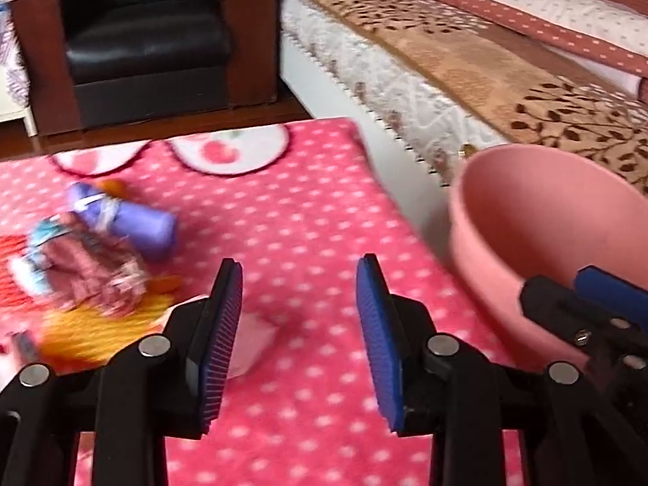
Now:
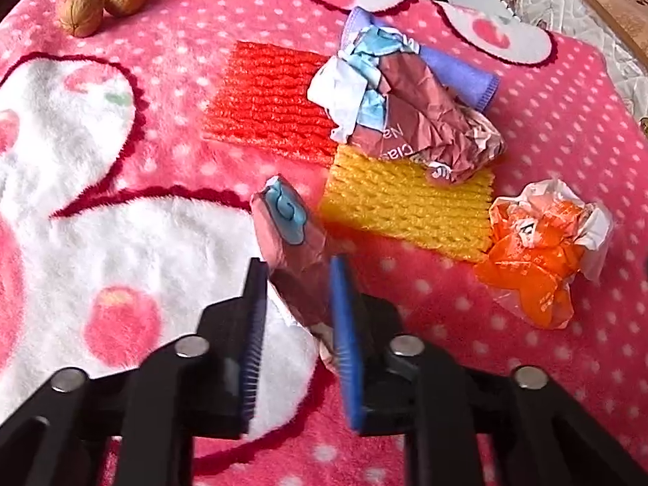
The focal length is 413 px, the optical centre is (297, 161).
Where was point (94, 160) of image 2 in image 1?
out of view
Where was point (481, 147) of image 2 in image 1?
[123, 289]
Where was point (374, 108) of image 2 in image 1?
[40, 282]
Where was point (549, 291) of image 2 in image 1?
hidden
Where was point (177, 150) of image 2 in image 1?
out of view
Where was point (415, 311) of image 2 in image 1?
hidden
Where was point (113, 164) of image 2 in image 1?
out of view
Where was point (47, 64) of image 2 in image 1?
out of view
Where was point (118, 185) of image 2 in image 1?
out of view
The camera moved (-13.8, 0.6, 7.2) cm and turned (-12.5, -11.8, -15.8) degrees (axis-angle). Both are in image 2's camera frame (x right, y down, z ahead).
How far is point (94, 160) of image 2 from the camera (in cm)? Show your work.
Same point in image 1: out of view, so can't triangulate
Estimated depth ≈ 18.3 cm
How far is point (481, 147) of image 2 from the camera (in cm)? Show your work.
Same point in image 1: (123, 289)
Lens distortion: too large to triangulate
Estimated depth ≈ 16.2 cm
